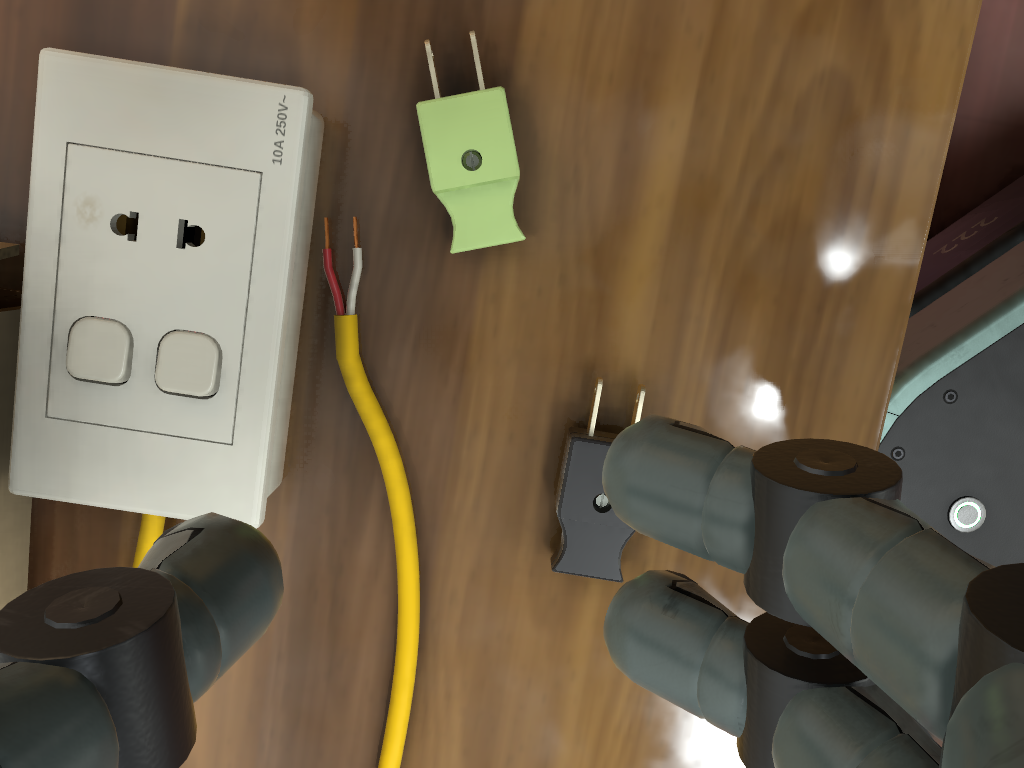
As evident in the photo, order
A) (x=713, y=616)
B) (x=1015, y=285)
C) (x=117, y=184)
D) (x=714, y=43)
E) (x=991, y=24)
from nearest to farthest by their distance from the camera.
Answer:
(x=713, y=616)
(x=117, y=184)
(x=714, y=43)
(x=1015, y=285)
(x=991, y=24)

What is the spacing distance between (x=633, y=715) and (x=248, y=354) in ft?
0.545

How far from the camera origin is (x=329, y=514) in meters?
0.290

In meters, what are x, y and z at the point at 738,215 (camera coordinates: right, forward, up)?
(0.067, 0.276, 0.050)

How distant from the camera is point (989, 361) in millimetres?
533

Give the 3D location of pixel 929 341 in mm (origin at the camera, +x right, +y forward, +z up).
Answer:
(245, 550, 25)

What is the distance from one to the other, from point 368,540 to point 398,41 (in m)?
0.149

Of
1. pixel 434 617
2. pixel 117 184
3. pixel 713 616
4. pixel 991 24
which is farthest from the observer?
pixel 991 24

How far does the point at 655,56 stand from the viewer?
0.883ft

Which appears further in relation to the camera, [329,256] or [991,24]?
[991,24]

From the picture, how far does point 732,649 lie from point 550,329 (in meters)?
0.175

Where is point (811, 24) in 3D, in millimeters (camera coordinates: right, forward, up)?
(86, 268, 103)

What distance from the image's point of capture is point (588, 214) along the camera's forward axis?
0.276 meters

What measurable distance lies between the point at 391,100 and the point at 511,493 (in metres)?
0.122

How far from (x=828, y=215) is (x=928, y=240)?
51.7 cm

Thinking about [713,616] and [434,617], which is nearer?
[713,616]

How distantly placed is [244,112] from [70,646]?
175 mm

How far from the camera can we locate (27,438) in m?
0.250

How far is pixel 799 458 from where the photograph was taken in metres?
0.105

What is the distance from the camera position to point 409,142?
27.3cm

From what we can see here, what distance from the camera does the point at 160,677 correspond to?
0.320 feet

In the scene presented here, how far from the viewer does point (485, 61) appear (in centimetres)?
27.0

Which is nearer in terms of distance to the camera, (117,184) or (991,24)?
(117,184)
